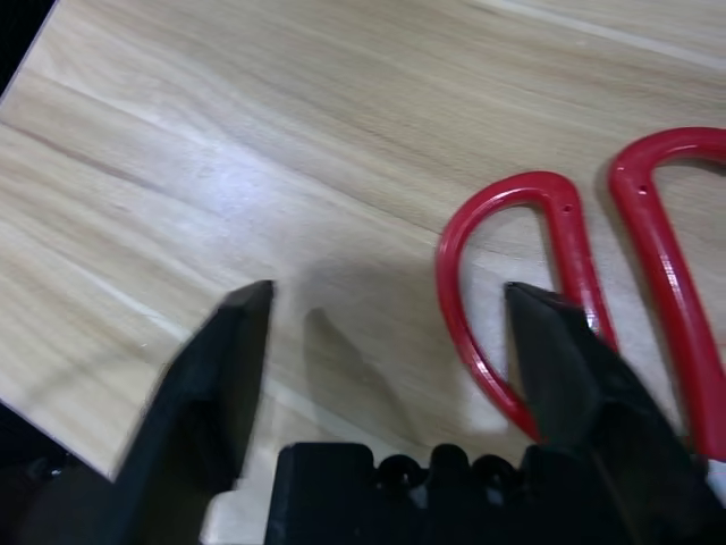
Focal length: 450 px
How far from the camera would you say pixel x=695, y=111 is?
about 12.4 cm

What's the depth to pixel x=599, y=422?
about 8.0 cm

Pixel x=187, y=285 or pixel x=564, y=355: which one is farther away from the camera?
pixel x=187, y=285

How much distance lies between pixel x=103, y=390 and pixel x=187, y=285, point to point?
about 4.5 cm

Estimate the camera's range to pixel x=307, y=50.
about 15.3 cm

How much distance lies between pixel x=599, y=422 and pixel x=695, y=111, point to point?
about 9.8 cm

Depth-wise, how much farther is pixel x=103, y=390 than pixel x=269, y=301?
about 2.3 cm

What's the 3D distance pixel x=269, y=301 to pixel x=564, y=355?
about 7.7 cm

